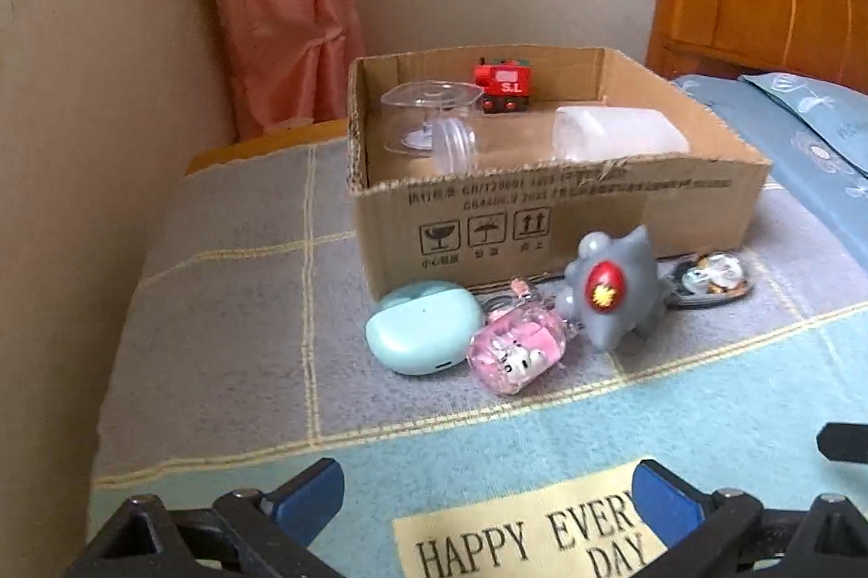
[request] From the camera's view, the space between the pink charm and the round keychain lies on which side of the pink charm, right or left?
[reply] right
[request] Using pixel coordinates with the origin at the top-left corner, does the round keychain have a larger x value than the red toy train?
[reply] yes
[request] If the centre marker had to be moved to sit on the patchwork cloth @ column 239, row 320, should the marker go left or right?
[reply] left
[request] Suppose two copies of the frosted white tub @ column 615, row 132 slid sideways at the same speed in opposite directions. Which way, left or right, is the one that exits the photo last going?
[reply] left
